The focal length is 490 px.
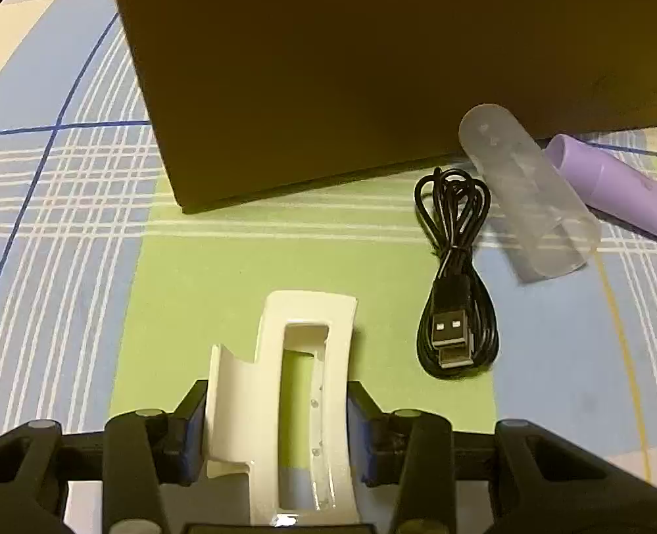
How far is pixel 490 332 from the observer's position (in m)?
0.173

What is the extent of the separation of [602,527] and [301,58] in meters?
0.161

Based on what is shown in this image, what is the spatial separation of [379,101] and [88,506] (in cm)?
19.1

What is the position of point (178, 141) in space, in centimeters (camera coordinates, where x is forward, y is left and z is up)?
(17.8, 5.7, 4.9)

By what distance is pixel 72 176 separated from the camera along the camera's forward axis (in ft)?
0.740

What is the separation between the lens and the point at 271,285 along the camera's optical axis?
0.655 ft

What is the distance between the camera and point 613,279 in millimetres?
211

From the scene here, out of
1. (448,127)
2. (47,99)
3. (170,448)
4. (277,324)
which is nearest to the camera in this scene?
(170,448)

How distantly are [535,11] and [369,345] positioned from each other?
0.152 m

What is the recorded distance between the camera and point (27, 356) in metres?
0.174

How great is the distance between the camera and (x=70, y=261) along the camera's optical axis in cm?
20.0

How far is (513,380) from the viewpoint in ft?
0.599

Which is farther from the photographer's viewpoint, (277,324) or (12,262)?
(12,262)

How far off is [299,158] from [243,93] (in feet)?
0.154

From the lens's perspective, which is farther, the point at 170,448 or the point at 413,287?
the point at 413,287

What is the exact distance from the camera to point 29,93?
10.19 inches

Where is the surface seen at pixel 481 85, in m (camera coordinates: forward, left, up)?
(0.199, -0.069, 0.079)

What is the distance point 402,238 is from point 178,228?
0.100 m

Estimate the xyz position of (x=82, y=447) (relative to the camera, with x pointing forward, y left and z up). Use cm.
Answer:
(8.8, 5.0, -3.8)

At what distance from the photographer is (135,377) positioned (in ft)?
0.573

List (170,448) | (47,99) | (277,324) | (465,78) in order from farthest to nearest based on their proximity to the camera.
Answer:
(47,99), (465,78), (277,324), (170,448)

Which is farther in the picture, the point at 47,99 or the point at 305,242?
the point at 47,99
